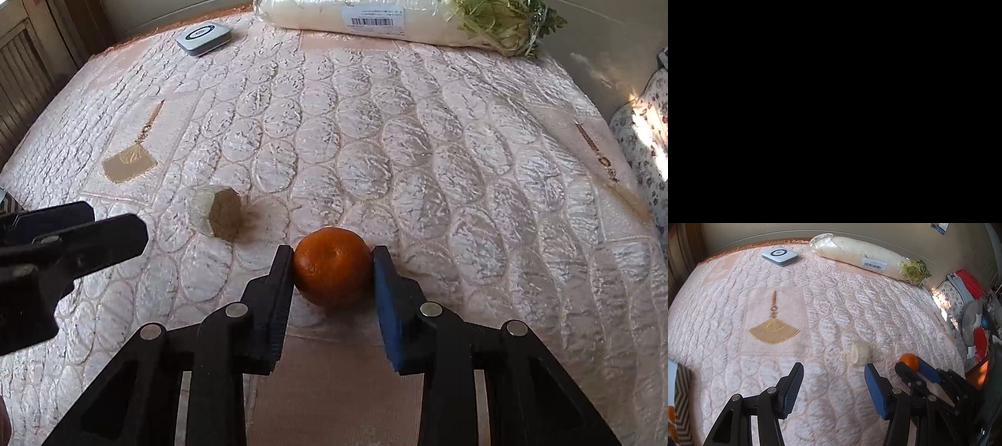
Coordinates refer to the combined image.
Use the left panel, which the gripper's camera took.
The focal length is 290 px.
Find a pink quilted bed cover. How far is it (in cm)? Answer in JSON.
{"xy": [418, 153], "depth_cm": 16.8}
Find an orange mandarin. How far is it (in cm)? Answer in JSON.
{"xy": [332, 268], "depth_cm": 10.3}
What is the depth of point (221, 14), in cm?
41.0
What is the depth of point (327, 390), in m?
0.097
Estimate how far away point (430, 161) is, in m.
0.164
